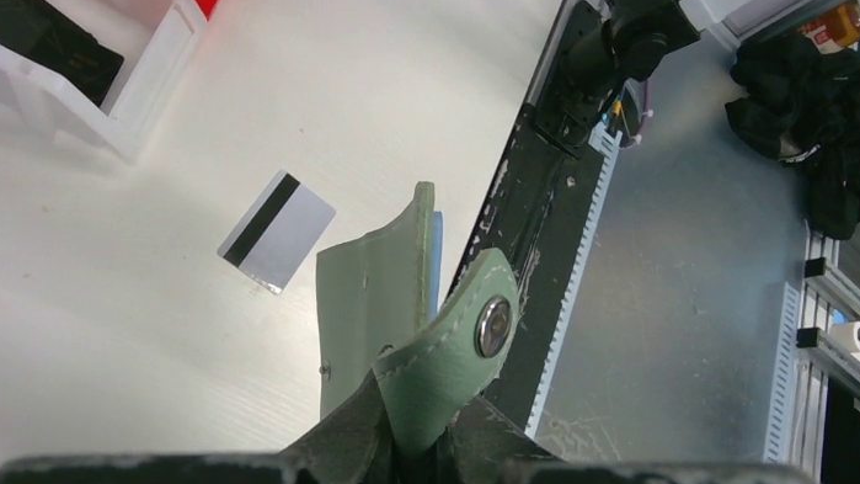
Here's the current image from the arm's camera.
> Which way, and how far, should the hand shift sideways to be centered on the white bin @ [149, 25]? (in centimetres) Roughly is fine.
Left 19 centimetres
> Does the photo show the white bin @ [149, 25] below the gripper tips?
No
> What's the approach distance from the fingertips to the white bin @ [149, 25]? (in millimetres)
About 307 millimetres
